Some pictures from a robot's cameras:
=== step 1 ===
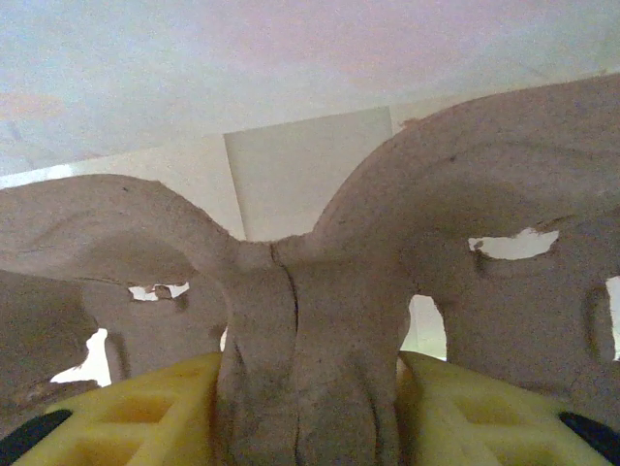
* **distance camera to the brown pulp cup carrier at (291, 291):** 68 mm
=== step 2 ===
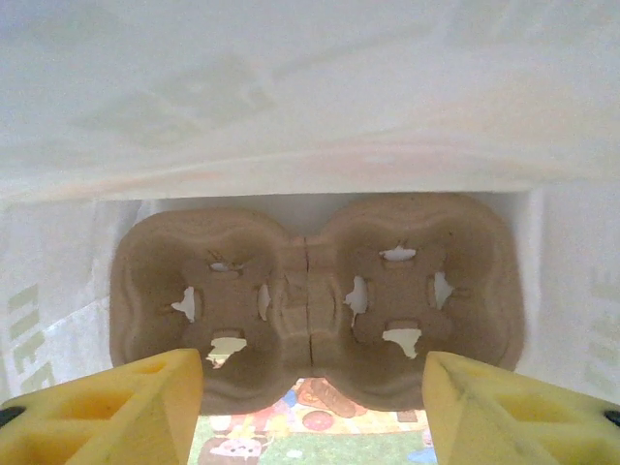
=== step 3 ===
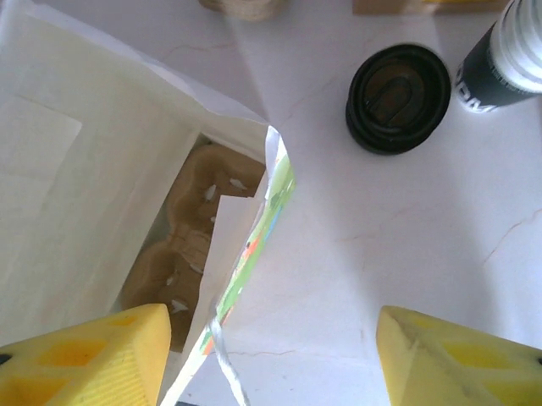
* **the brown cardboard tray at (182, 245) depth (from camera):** 352 mm
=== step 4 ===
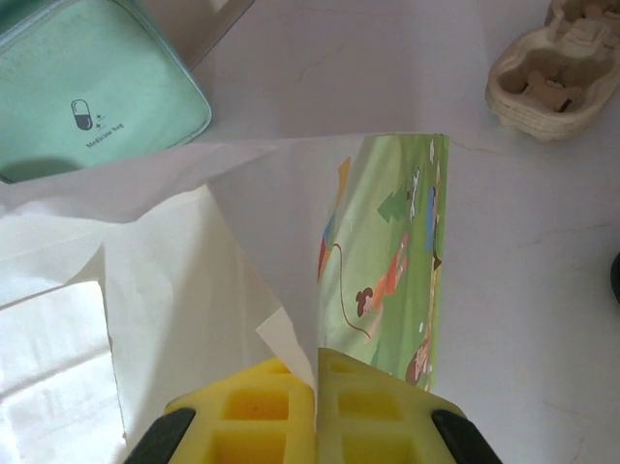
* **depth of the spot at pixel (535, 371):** 338 mm
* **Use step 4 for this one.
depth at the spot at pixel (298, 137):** 505 mm
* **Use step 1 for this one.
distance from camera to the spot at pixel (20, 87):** 154 mm
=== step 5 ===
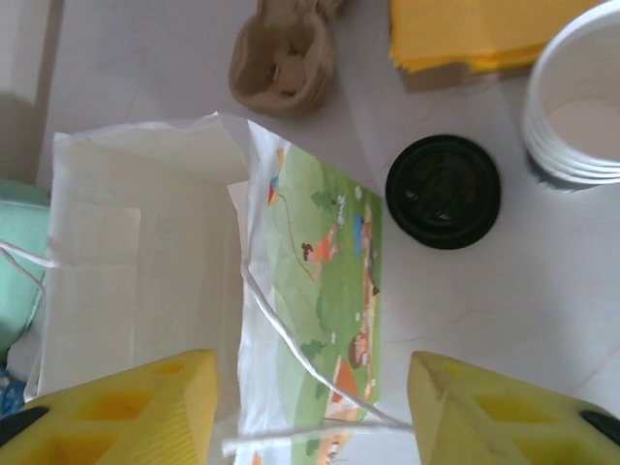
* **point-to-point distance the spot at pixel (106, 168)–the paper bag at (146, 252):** 65 mm
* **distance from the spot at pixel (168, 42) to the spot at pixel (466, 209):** 475 mm
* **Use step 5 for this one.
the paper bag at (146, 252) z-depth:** 267 mm
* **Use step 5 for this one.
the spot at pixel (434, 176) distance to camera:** 321 mm
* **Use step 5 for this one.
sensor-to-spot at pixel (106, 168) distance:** 230 mm
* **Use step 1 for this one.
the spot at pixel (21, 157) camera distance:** 163 mm
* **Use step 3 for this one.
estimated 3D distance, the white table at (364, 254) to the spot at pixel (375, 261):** 15 mm
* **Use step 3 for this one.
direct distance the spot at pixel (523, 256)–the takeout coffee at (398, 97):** 224 mm
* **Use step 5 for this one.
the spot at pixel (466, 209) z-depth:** 313 mm
